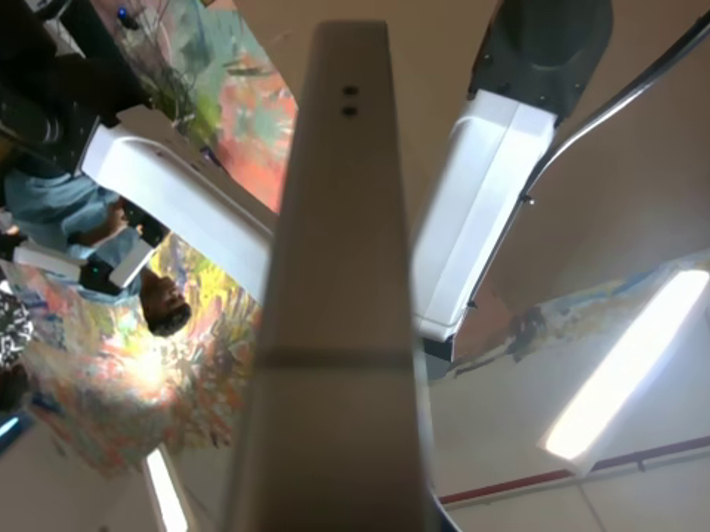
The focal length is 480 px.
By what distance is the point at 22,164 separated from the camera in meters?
1.320

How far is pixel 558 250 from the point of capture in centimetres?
95.6

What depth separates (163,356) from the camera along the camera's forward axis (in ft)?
10.261

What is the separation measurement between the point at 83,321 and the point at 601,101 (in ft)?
10.635

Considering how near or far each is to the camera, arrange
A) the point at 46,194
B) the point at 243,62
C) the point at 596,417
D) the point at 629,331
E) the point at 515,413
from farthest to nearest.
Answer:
the point at 515,413 → the point at 243,62 → the point at 629,331 → the point at 596,417 → the point at 46,194

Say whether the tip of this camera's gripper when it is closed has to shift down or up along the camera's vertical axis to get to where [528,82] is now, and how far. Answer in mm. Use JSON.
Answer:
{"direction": "up", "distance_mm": 130}

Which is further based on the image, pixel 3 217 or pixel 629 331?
pixel 629 331

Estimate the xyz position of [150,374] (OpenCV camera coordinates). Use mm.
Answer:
(-1394, 740, 3238)

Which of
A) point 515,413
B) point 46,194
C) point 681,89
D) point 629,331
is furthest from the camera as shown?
point 515,413

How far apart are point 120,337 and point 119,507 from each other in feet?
5.477

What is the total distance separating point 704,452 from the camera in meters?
2.131

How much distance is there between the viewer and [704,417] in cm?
219.8

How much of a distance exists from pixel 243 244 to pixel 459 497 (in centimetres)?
272.5

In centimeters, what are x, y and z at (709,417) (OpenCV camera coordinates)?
(162.9, 69.7, 219.2)

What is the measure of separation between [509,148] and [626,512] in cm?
254.9

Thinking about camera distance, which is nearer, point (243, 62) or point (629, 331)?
point (629, 331)

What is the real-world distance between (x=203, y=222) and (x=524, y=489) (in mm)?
2639

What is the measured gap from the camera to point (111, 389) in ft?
11.186

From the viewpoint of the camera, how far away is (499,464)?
262.5cm

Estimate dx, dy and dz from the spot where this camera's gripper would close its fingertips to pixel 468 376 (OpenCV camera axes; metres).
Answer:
(0.704, 0.651, 2.886)

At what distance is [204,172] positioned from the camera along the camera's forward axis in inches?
14.37

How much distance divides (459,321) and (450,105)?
548 mm

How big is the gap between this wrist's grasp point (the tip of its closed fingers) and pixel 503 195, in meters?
0.226

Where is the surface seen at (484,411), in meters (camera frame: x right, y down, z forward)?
(0.760, 0.857, 2.817)

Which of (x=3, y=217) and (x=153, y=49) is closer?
(x=3, y=217)

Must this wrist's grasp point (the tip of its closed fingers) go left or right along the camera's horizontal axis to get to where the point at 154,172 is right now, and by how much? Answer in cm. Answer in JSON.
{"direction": "left", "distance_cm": 14.3}

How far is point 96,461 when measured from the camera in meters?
3.872
